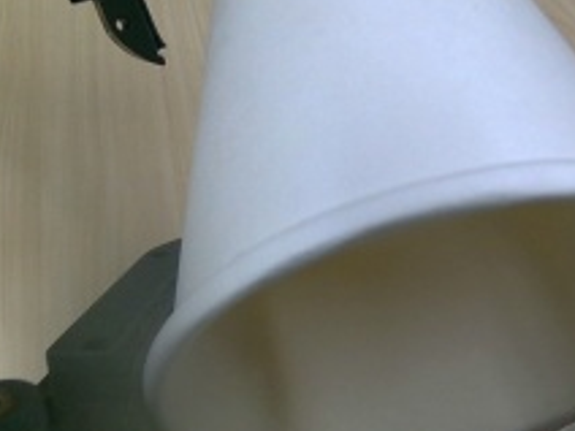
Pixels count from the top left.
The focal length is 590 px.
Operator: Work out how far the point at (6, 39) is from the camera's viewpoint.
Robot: 471 millimetres
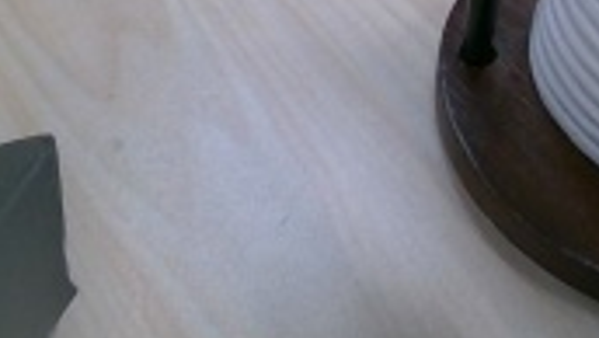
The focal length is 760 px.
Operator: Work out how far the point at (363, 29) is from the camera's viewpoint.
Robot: 195 millimetres
